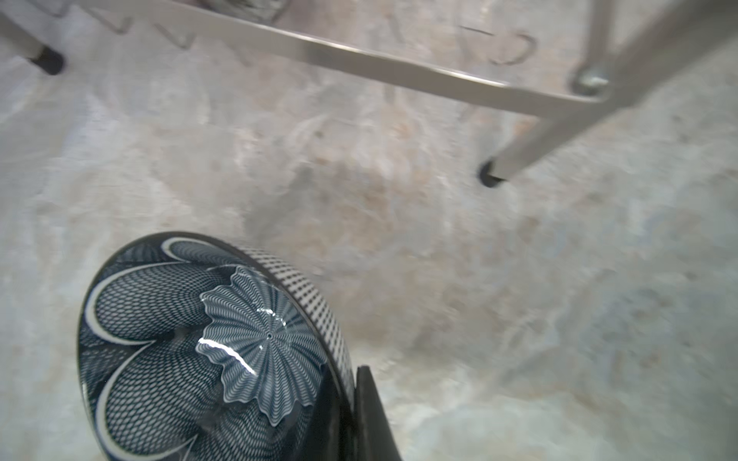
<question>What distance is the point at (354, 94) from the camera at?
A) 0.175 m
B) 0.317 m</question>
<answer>A) 0.175 m</answer>
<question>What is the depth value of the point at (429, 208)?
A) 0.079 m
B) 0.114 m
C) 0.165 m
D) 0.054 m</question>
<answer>C) 0.165 m</answer>
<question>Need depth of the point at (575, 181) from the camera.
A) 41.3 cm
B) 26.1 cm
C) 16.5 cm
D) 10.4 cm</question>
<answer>C) 16.5 cm</answer>
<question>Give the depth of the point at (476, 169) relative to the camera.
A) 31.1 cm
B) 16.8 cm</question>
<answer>B) 16.8 cm</answer>
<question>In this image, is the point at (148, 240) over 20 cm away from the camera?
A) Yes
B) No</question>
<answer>B) No</answer>
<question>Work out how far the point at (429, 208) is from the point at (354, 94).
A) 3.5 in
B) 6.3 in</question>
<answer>A) 3.5 in</answer>
